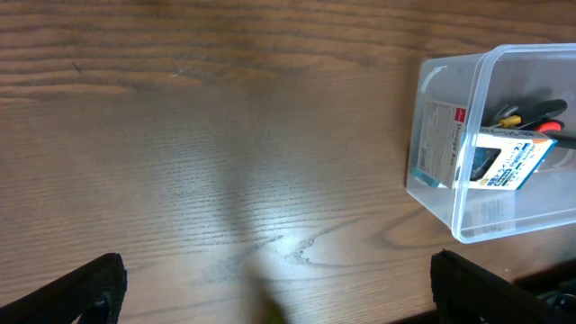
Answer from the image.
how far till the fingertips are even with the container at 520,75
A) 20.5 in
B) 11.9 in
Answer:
B) 11.9 in
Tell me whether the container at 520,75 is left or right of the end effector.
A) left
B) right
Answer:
B) right
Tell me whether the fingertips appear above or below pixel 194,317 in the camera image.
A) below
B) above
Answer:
B) above
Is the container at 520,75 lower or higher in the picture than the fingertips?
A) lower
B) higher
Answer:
B) higher
